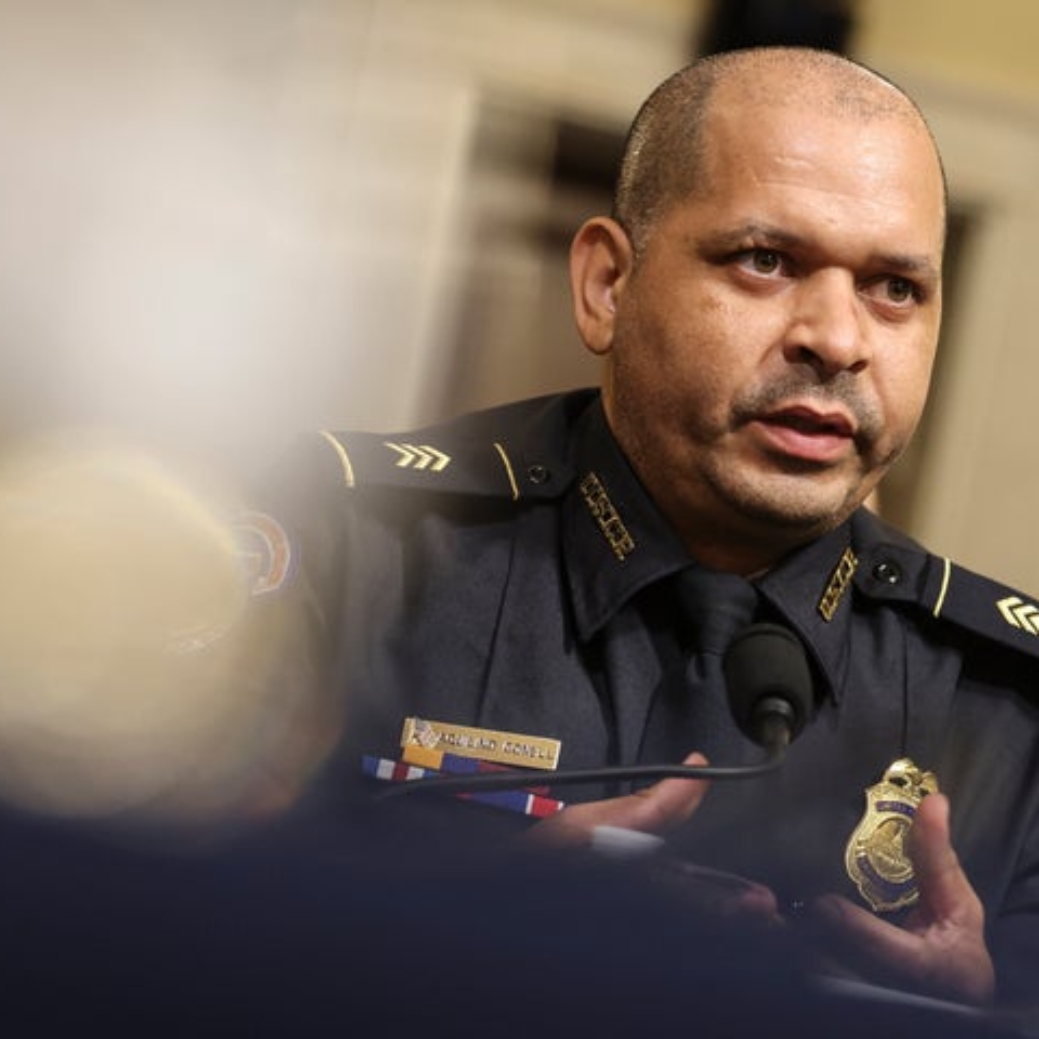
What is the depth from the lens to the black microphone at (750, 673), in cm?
286.8
